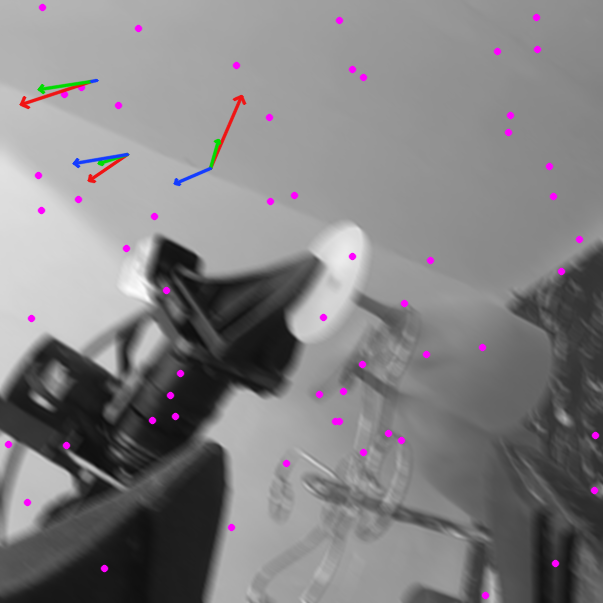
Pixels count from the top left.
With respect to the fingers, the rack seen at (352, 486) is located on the left.
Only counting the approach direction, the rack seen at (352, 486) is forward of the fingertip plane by 143 millimetres.
